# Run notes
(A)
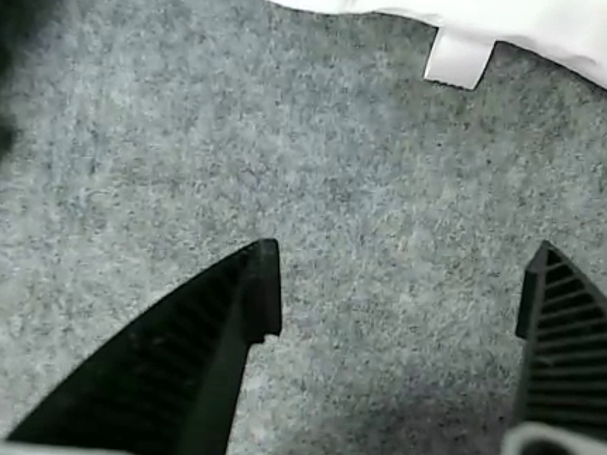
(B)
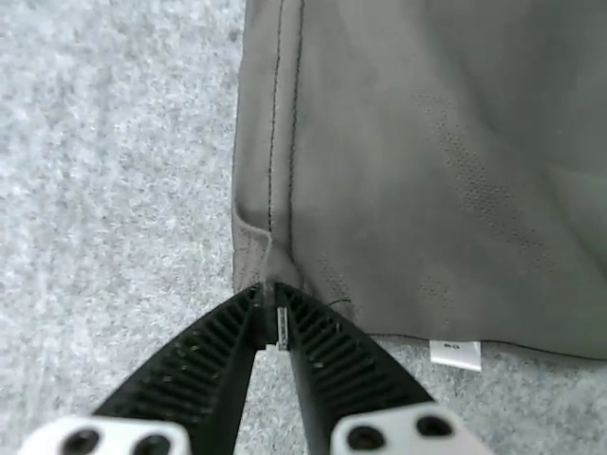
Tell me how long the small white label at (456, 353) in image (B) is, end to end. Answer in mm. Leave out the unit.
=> 17
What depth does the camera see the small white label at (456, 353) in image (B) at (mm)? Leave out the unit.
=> 145
